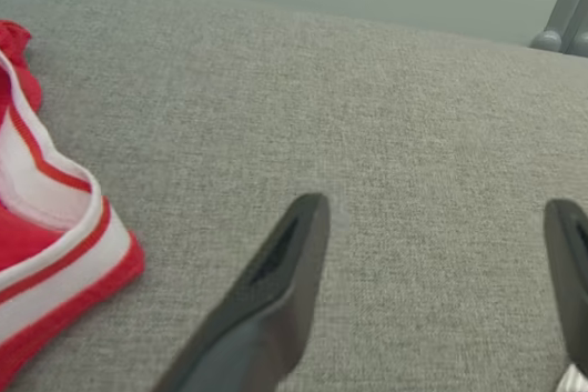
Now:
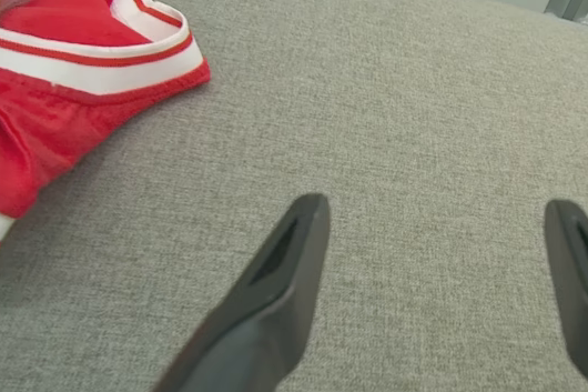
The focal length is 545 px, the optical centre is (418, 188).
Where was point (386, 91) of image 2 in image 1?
[403, 235]
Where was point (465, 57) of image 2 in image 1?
[494, 155]
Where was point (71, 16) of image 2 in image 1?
out of view
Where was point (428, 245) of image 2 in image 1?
out of view
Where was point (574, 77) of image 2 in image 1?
out of view
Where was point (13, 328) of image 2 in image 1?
out of view
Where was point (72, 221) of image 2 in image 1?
out of view
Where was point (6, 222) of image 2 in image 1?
out of view
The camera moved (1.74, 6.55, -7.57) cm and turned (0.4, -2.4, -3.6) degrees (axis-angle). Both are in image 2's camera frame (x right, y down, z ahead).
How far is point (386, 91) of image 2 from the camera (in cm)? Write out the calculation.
Match in image 1: (403, 235)
Lens distortion: small
Corrected for the turn = (403, 235) rotated by (-0.4, 2.4, 3.6) degrees = (423, 238)
Parallax in y = 238 - 91 = 147 px
Pixels from centre = 238 - 188 = 50 px
Depth = (focal length * move down - pixels from centre * move ahead) / parallax = (545 * 6.55 - 50 * (-7.57)) / 147 = (3569.75 - (-378.5)) / 147 = 3948.25 / 147 = 26.9 cm
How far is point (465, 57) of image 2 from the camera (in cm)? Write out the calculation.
Match in image 1: (494, 155)
Lens distortion: small
Corrected for the turn = (494, 155) rotated by (-0.4, 2.4, 3.6) degrees = (519, 164)
Parallax in y = 164 - 57 = 107 px
Pixels from centre = 164 - 188 = -24 px
Depth = (focal length * move down - pixels from centre * move ahead) / parallax = (545 * 6.55 - (-24) * (-7.57)) / 107 = (3569.75 - 181.68) / 107 = 3388.07 / 107 = 31.7 cm
